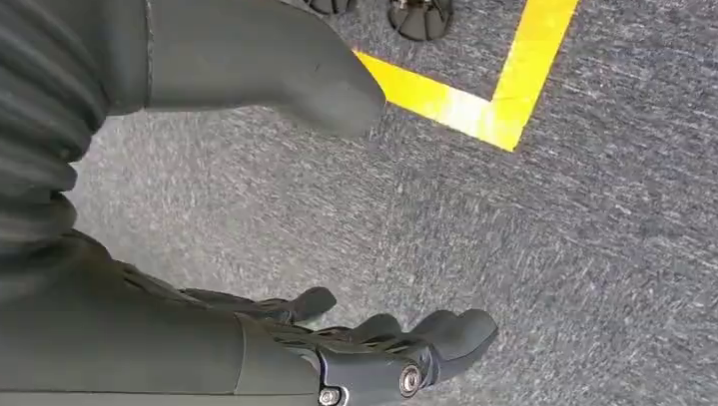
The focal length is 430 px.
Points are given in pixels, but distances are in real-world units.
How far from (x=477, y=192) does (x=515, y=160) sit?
7.6 cm

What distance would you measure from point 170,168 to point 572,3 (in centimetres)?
93.7

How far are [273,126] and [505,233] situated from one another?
0.47 meters

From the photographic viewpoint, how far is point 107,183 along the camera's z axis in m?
1.31

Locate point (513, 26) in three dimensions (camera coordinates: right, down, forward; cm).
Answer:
(19.1, -21.7, 52.9)

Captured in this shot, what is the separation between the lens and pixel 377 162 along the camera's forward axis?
722 mm

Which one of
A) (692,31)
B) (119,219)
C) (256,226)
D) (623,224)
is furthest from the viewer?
(119,219)

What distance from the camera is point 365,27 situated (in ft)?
2.10

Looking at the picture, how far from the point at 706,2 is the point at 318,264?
73.1cm

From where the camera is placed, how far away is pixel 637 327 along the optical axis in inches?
22.63

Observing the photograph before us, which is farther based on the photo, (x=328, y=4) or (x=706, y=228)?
(x=328, y=4)

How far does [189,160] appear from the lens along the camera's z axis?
102.9 cm

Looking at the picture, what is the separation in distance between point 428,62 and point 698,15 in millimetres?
306

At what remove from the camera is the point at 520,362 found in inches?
27.79

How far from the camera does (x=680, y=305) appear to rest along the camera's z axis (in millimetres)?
534

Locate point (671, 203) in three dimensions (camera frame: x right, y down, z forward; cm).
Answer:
(37.7, 0.1, 50.1)

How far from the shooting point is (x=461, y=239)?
0.68m

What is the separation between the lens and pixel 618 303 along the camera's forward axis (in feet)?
1.90

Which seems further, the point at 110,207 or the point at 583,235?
the point at 110,207

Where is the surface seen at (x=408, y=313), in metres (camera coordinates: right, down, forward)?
(0.095, 0.211, 0.810)

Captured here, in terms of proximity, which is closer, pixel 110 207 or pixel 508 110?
pixel 508 110

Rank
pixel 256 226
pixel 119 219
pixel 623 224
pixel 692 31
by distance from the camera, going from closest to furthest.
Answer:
pixel 692 31, pixel 623 224, pixel 256 226, pixel 119 219

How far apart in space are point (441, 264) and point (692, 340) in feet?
1.18
